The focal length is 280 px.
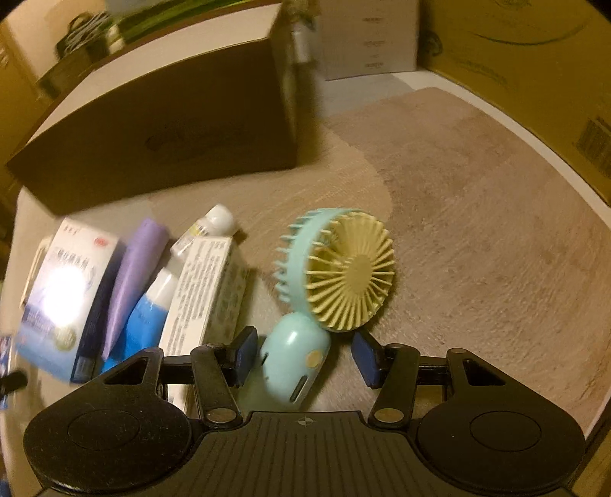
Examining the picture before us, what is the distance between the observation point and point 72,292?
0.157 metres

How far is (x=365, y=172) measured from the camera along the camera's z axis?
0.739ft

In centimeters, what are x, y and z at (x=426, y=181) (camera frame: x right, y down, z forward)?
(10.0, -6.8, 21.3)

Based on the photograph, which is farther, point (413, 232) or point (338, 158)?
point (338, 158)

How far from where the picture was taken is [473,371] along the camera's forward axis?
0.246 ft

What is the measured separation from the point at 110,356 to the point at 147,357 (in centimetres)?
12.1

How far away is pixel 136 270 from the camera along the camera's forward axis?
0.184 m

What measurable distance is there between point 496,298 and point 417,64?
35.8cm

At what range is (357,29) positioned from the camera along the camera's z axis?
0.824ft

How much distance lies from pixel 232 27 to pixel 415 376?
0.438 meters

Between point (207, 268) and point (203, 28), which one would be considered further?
point (203, 28)

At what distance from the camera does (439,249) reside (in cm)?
18.4

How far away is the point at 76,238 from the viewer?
172 mm

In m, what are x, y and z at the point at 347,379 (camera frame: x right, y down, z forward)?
(0.025, 0.066, 0.154)

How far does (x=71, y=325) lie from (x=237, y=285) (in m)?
0.130

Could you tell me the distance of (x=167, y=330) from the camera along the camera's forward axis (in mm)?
142

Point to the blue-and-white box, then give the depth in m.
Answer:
[67, 294], 0.155 m

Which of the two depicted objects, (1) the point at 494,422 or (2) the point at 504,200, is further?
(2) the point at 504,200

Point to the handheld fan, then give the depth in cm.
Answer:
(336, 283), 12.4 cm
